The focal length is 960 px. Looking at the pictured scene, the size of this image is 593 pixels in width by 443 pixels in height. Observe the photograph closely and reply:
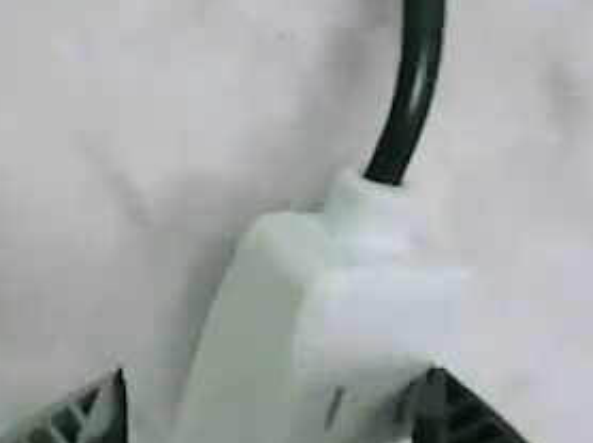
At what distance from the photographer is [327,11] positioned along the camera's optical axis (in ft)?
0.41

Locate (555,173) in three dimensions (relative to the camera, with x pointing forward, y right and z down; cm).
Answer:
(14.3, 3.7, -0.7)

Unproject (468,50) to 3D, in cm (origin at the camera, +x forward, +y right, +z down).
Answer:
(13.2, 2.3, -2.3)

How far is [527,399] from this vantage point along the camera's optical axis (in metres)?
0.16

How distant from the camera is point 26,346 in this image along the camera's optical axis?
0.14 metres

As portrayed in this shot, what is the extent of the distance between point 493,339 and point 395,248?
1.40 inches

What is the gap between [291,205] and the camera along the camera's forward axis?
0.14 meters

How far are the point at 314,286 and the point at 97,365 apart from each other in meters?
0.04

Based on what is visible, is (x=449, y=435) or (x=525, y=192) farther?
(x=525, y=192)

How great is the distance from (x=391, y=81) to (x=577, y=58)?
25 mm

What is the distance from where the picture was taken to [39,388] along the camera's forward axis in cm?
14.8

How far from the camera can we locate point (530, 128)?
0.456 feet

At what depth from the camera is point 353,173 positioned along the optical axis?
5.28 inches

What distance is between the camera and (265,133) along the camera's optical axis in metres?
0.13

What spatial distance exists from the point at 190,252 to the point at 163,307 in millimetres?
11

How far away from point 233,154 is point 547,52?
0.04 m

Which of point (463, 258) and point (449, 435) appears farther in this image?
point (463, 258)

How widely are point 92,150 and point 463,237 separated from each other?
0.06 m

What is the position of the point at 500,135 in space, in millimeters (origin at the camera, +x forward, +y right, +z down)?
(139, 28, -12)

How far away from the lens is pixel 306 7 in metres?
0.12
